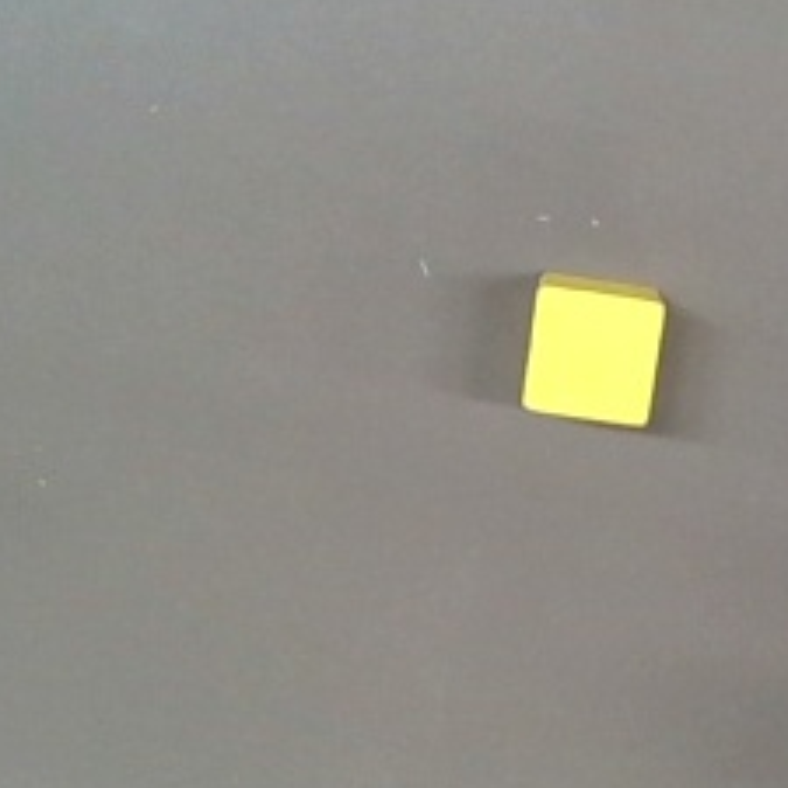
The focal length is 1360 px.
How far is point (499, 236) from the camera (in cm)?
56.4
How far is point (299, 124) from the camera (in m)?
0.558
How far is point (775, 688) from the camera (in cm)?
59.8
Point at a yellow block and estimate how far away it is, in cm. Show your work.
Position in the image: (593, 348)
Opposite edges: (585, 417), (604, 282)
Span in pixels = √((604 − 585)² + (417 − 282)²) = 136 px
Actual span ≈ 5.3 cm
Distance from the camera = focal length × actual span ÷ span in pixels = 1360 × 5.3 ÷ 136 = 53.0 cm
